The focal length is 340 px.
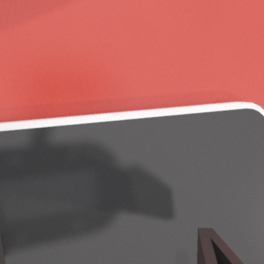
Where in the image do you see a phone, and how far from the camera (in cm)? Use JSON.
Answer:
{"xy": [116, 189], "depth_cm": 11.1}

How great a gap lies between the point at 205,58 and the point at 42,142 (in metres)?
0.063

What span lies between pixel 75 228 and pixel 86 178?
0.017 metres

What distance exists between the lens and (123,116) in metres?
0.110

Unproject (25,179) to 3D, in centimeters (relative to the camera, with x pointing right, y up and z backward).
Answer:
(-3.3, -1.5, -10.6)

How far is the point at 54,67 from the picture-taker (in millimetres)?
111

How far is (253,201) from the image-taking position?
0.121 m

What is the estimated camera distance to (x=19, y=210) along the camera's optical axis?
107 mm

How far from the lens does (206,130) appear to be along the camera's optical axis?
0.114 m

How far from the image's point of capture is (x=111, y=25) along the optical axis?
0.113m

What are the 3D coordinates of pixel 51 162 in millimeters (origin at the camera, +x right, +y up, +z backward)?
(-25, -9, -107)

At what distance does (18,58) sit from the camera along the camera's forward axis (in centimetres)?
10.9

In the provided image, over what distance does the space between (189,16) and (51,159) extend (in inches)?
2.64

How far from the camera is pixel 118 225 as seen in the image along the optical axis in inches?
4.45

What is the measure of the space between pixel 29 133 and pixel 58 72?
0.022 m
